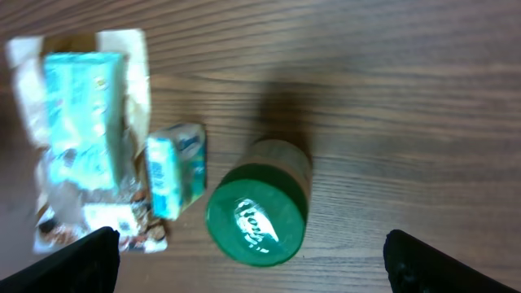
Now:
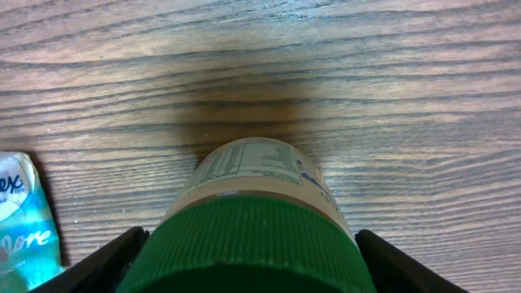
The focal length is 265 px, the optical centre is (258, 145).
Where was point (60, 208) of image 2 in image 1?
[209, 156]
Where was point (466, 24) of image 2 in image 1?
[462, 86]
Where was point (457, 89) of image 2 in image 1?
[453, 122]
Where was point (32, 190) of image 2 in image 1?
[202, 144]
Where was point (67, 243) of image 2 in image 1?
[208, 177]
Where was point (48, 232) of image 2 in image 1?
[202, 168]
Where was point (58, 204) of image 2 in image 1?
[208, 154]
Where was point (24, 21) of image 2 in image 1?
[214, 58]
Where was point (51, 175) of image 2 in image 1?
[209, 137]
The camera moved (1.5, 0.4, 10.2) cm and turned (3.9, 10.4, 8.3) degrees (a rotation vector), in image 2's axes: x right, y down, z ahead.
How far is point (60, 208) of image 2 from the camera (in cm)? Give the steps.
In image 1: (209, 156)
Lens distortion: small
Without the rotation = (209, 156) rotated by (-3.9, -10.4, -8.3) degrees = (160, 186)
Shift in x = 160 - 60 = 100 px
Pixels from centre = 160 - 258 = -98 px
Depth = (focal length * move right - pixels from centre * move ahead) / shift = (265 * 1.5 - (-98) * 10.2) / 100 = (397.5 - (-999.6)) / 100 = 1397.1 / 100 = 14.0 cm
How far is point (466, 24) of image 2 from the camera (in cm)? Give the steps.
In image 1: (462, 86)
Lens distortion: small
Without the rotation = (462, 86) rotated by (-3.9, -10.4, -8.3) degrees = (384, 88)
Shift in x = 384 - 466 = -82 px
Pixels from centre = 384 - 258 = 126 px
Depth = (focal length * move right - pixels from centre * move ahead) / shift = (265 * 1.5 - 126 * 10.2) / (-82) = (397.5 - 1285.2) / (-82) = -887.7 / (-82) = 10.8 cm
